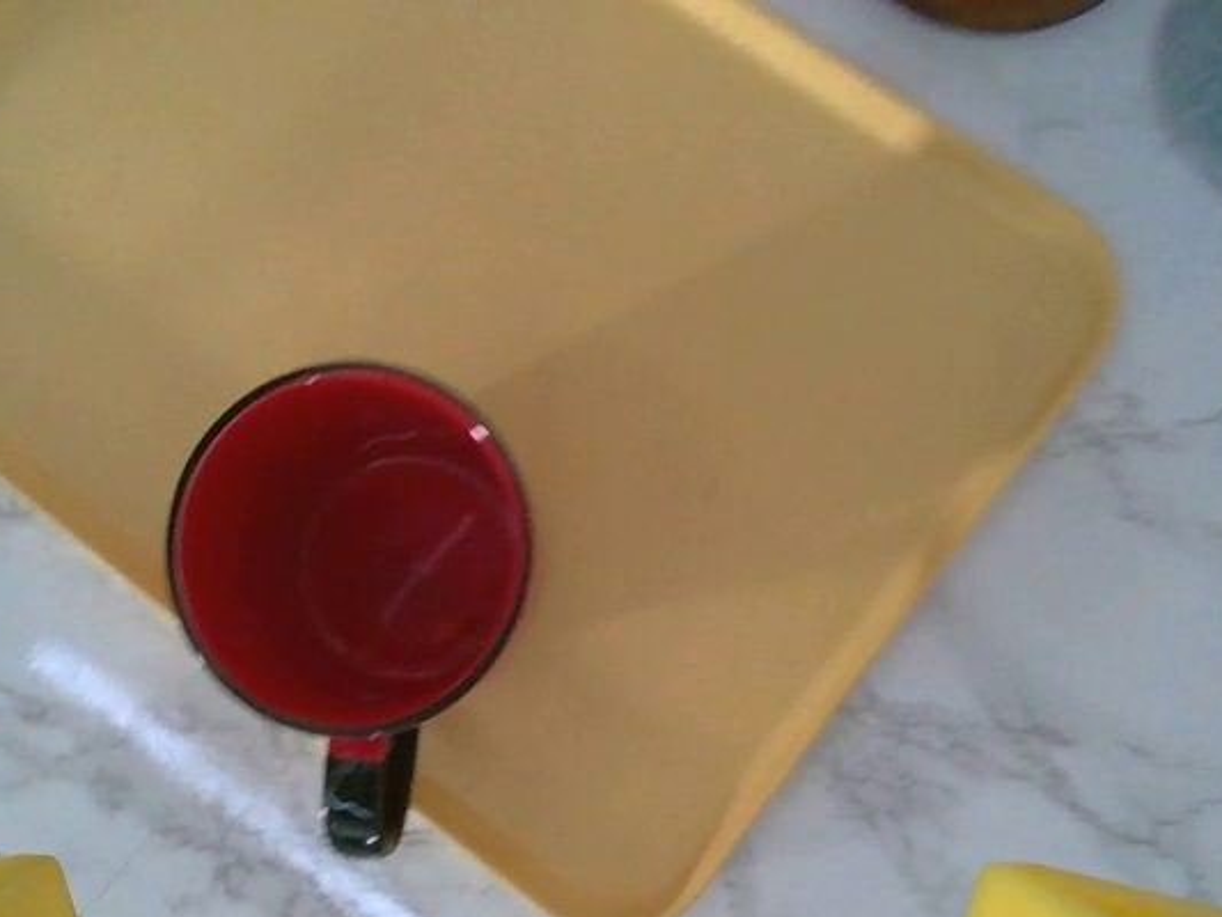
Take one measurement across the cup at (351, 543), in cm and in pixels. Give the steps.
Actual span ≈ 8.8 cm
Endpoints: (260, 711), (439, 385)
Span in pixels = √((439 − 260)² + (711 − 385)²) = 372 px
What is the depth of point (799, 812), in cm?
28.3
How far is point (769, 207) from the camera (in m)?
0.291
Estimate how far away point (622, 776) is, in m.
0.285
